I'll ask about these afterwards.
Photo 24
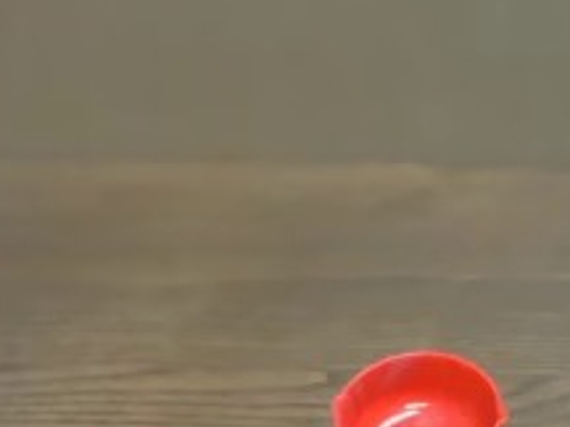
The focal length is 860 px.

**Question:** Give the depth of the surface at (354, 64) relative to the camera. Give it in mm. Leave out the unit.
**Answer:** 591

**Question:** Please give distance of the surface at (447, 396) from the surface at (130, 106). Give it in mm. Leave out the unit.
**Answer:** 376

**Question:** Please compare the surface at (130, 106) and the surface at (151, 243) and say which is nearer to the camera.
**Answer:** surface at (151, 243)

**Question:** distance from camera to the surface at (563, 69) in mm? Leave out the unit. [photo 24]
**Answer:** 559

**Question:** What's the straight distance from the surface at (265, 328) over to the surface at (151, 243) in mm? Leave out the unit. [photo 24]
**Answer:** 124

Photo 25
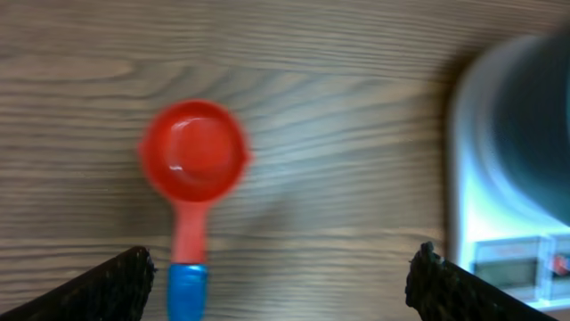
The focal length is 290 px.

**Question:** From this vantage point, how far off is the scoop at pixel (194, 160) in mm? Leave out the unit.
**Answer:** 196

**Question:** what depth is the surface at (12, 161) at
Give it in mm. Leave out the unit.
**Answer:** 187

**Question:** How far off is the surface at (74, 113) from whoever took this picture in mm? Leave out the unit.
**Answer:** 193

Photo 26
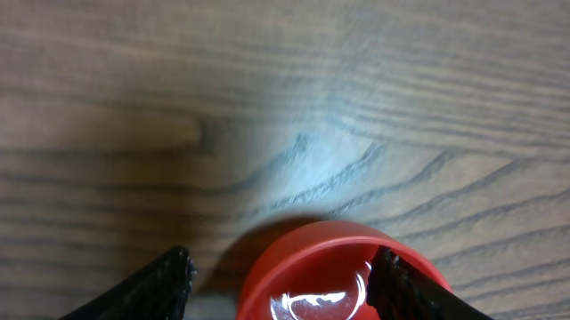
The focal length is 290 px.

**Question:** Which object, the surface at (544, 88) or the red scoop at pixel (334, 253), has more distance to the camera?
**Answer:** surface at (544, 88)

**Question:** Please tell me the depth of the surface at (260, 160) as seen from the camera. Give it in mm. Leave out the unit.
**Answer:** 107

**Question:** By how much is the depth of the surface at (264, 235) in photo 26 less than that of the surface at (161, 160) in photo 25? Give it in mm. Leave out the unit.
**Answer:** 78

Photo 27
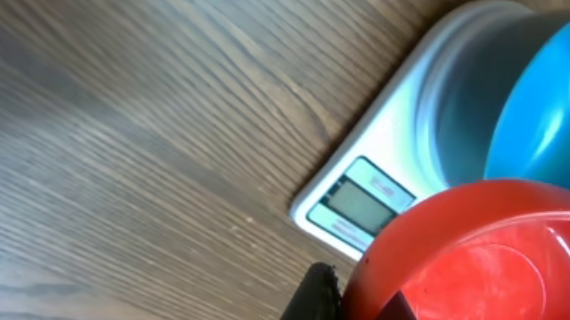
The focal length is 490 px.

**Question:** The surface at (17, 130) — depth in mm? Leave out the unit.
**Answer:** 245

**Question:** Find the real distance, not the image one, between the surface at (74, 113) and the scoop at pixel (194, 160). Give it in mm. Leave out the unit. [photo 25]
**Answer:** 87

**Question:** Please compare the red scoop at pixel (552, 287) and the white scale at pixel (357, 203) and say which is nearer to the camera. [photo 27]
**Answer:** red scoop

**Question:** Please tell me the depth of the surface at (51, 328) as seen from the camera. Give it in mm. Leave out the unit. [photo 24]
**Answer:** 464

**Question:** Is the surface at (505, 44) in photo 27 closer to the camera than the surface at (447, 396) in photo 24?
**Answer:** yes

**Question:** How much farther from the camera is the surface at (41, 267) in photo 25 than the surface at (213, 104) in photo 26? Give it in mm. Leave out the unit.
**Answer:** 83

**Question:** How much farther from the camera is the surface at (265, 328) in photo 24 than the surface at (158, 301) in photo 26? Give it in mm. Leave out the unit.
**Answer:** 364

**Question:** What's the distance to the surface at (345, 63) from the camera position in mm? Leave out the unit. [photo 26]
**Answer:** 113

